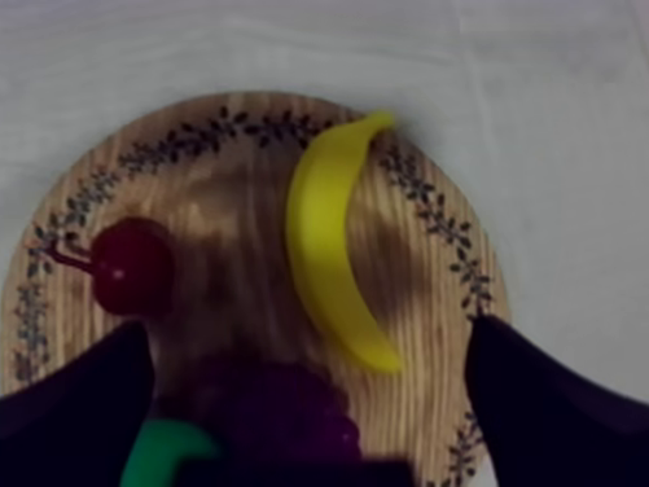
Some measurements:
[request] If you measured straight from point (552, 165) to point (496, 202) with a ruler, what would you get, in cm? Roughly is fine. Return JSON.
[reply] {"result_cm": 6}
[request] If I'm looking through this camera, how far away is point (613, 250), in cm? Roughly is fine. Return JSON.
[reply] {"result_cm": 33}
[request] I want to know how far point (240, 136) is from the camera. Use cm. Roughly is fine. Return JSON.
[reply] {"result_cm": 28}
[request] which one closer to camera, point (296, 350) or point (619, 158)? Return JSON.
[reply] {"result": "point (296, 350)"}
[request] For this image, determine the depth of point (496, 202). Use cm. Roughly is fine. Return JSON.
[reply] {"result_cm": 31}
